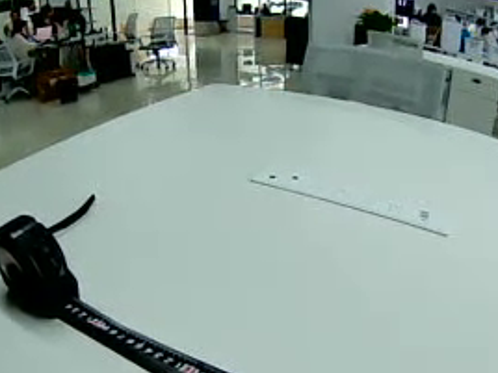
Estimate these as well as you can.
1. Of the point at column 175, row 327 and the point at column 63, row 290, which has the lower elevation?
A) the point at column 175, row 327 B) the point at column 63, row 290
A)
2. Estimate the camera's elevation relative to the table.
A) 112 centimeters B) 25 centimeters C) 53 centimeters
B)
